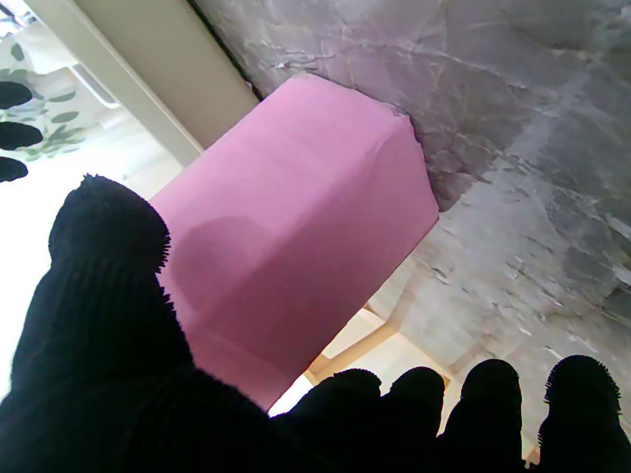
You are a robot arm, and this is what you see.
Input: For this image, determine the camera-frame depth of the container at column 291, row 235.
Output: ~0.116 m
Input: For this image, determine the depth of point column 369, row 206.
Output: ~0.128 m
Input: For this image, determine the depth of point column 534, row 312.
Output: ~0.166 m
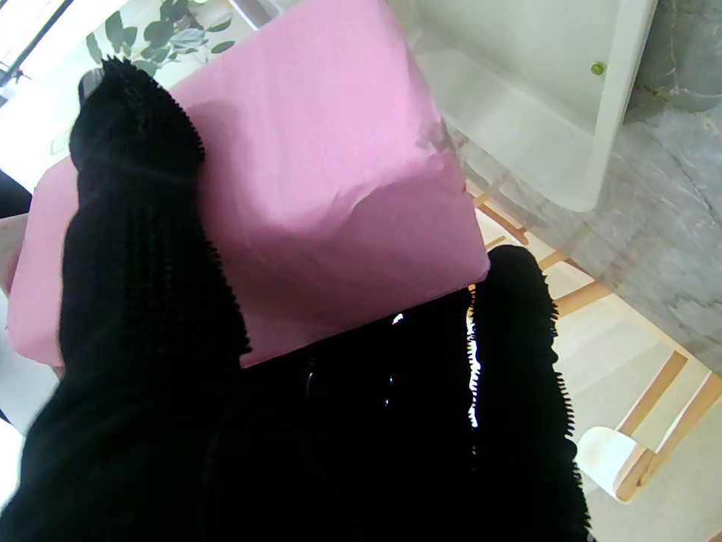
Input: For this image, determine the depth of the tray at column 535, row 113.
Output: ~0.273 m
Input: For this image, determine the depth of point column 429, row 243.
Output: ~0.081 m
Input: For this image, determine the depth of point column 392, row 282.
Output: ~0.087 m
